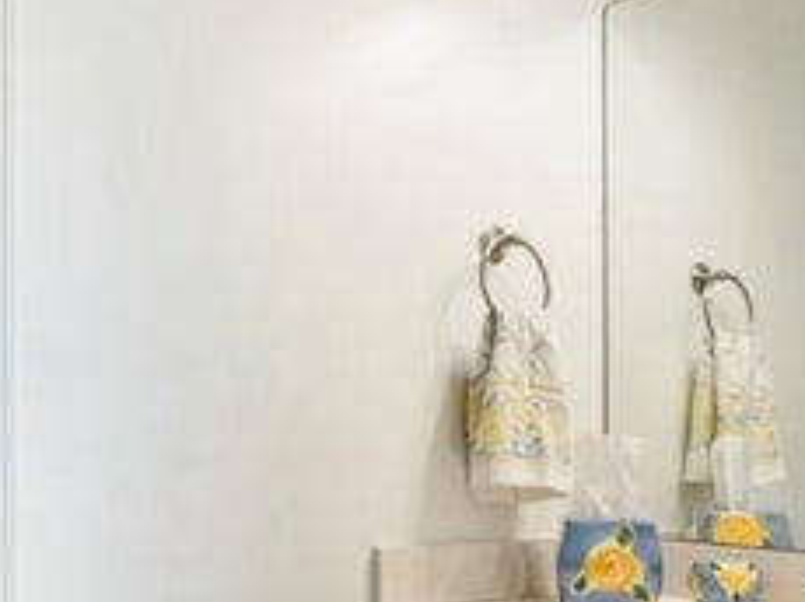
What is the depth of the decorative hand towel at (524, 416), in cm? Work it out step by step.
Edges: (518, 311), (518, 500)
Actual size ≈ 29.8 cm
Apparent size = 500 - 311 = 189 px
Focal length ≈ 1030 px
Depth = focal length · actual size / apparent size = 1030 · 29.8 / 189 = 162.4 cm
